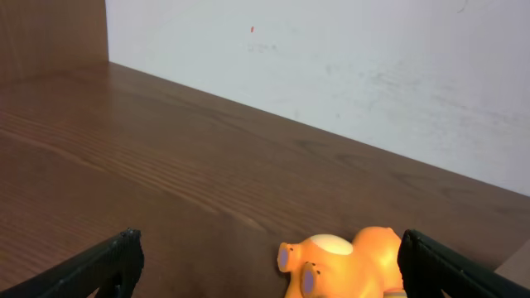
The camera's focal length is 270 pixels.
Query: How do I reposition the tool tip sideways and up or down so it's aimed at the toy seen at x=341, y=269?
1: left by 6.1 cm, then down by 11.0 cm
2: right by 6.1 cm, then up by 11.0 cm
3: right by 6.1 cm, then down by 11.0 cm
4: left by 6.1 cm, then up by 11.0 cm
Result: 3
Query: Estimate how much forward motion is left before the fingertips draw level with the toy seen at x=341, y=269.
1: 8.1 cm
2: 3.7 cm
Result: 1
